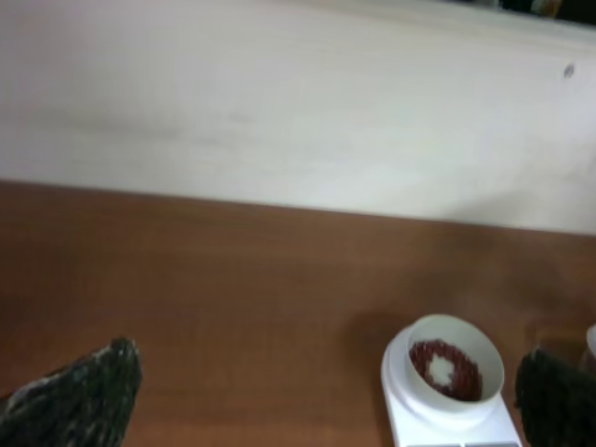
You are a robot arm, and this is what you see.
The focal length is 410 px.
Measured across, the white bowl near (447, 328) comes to 11.9 cm.
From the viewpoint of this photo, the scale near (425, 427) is 46.2 cm away.
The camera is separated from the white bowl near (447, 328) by 53.0 cm.
